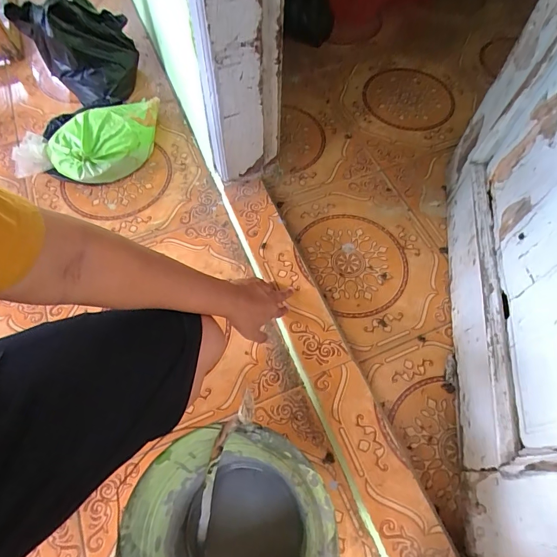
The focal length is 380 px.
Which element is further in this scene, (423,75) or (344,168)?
(423,75)

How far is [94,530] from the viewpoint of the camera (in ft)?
1.902

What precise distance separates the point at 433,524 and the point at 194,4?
824 mm

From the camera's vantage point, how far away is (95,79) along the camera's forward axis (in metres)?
0.923

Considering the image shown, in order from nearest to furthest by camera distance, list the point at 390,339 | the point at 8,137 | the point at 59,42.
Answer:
the point at 390,339 < the point at 59,42 < the point at 8,137

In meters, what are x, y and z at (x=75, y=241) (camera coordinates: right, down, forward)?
(-0.194, -0.036, 0.364)

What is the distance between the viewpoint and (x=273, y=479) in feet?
1.958

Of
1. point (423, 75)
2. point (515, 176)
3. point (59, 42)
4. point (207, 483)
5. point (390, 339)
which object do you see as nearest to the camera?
point (207, 483)

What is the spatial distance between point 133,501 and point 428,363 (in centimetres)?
53.9

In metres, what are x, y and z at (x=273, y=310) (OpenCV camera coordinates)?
(-0.008, 0.052, 0.618)

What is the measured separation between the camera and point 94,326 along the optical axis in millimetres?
488

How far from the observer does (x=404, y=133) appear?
3.314ft

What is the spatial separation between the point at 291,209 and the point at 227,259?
0.190 meters

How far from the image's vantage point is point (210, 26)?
0.554 m

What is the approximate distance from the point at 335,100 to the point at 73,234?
31.81 inches

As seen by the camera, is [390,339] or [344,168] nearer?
[390,339]

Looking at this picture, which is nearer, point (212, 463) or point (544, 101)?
point (212, 463)

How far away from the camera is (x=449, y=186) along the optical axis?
2.877 ft

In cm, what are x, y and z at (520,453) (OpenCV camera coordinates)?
(31.6, 22.8, 51.0)

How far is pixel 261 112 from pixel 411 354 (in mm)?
535

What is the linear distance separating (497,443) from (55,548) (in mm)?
652

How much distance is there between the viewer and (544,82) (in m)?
0.576

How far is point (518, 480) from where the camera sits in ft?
1.610
